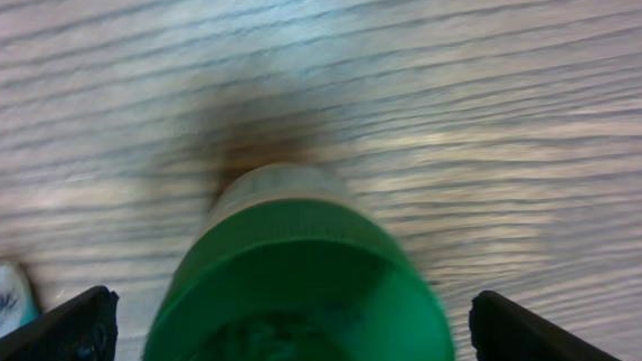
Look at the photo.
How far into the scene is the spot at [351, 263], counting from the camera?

~7.1 cm

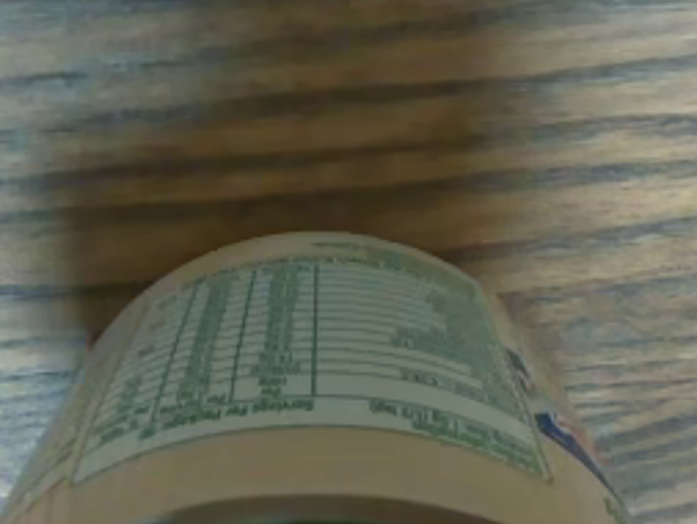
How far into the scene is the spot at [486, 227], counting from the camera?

~11.6 cm

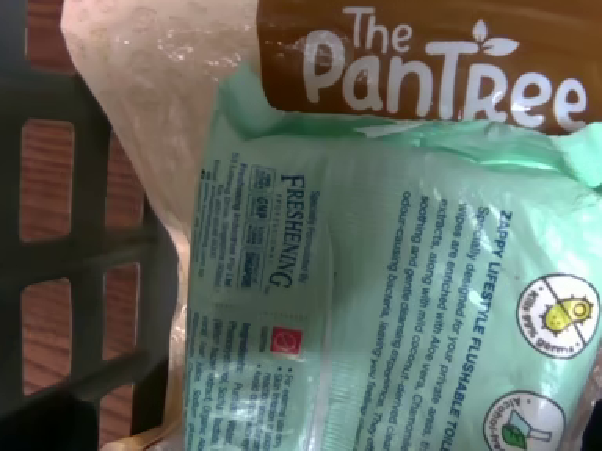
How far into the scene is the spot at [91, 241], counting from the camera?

~12.8 cm

